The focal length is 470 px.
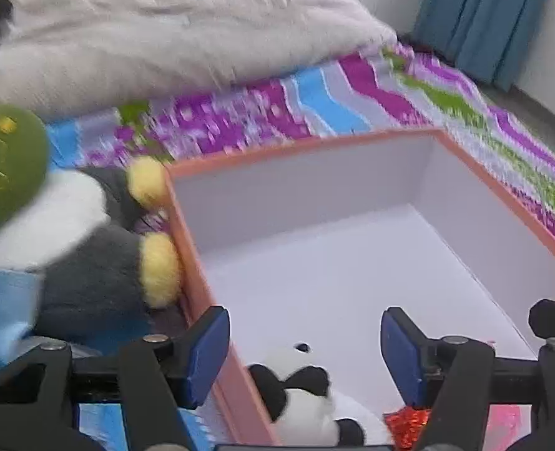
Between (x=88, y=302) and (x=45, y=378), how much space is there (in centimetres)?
26.2

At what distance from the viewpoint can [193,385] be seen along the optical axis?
0.319ft

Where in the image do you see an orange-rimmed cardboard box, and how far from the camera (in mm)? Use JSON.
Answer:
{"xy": [494, 185], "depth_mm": 433}

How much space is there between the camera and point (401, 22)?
2.24m

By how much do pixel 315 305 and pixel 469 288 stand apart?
176 millimetres

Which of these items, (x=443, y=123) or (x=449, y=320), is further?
(x=443, y=123)

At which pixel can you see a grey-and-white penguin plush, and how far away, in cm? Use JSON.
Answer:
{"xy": [88, 253], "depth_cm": 33.2}

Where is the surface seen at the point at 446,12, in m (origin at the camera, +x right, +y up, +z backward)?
(0.873, 1.119, -2.157)

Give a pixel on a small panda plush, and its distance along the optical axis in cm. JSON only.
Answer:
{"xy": [307, 393], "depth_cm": 29.3}

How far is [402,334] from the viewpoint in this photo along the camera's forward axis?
119 millimetres

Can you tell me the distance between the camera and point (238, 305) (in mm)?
439

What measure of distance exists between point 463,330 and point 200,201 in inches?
11.41

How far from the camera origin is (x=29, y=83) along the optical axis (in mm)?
507

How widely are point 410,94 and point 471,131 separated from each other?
131 millimetres

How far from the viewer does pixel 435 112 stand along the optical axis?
746 millimetres

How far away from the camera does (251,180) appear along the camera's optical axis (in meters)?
0.44

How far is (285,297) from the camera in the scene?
452 millimetres

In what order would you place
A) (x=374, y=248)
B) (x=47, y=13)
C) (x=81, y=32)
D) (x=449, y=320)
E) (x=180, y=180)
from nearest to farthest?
(x=180, y=180) < (x=449, y=320) < (x=374, y=248) < (x=81, y=32) < (x=47, y=13)

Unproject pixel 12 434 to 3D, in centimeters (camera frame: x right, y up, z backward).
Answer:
(-4.3, -3.3, -6.0)

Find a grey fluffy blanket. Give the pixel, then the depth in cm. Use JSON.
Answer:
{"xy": [158, 3], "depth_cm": 78.6}

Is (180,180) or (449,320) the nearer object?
(180,180)
